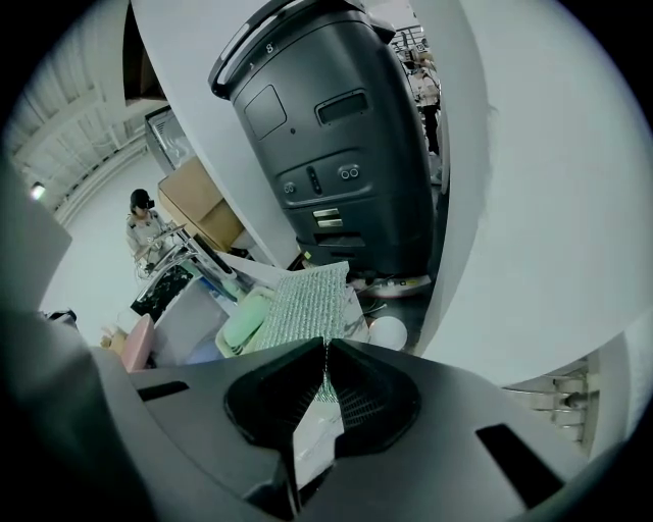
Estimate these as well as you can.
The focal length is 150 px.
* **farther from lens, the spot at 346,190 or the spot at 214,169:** The spot at 214,169.
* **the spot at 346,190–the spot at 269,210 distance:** 0.52 metres.
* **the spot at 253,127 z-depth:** 0.38 metres.
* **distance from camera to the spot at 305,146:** 0.37 metres.
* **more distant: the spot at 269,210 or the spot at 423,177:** The spot at 269,210.
